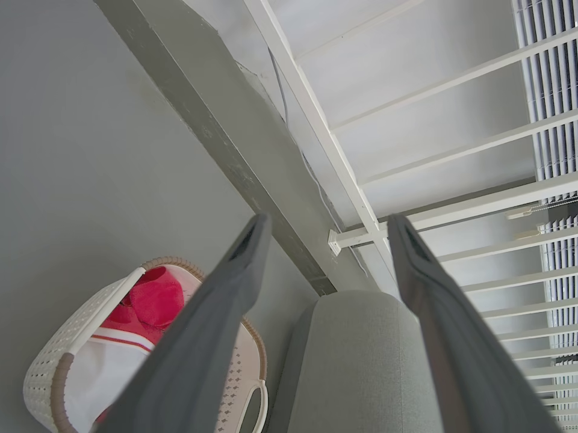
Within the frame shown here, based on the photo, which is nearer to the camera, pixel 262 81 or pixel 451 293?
pixel 451 293

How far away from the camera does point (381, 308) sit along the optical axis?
65.4cm

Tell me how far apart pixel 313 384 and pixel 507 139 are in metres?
0.71

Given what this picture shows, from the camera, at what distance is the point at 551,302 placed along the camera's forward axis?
0.95 metres

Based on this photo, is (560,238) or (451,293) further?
(560,238)

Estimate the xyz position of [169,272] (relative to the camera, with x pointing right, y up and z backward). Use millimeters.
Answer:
(-156, -74, -406)

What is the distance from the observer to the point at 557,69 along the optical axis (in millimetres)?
551

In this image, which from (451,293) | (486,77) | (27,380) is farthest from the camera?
(486,77)

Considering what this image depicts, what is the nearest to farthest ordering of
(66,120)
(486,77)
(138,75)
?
(66,120), (138,75), (486,77)

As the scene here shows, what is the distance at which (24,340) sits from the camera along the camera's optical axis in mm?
361

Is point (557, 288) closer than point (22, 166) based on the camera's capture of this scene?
No

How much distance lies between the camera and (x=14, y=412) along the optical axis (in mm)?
334

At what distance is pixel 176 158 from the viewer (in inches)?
24.71

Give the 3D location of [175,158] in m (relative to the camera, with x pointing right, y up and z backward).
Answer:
(-0.231, 0.120, -0.625)

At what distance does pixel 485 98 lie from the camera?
804 mm

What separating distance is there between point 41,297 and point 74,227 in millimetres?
100

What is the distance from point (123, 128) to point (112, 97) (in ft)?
0.19

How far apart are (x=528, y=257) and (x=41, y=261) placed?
52.27 inches

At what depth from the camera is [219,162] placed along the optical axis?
718mm

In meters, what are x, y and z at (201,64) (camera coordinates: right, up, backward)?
(-0.192, 0.338, -0.659)

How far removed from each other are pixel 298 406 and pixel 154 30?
0.76m

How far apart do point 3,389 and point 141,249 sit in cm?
23.6

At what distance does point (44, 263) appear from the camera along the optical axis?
39.9cm
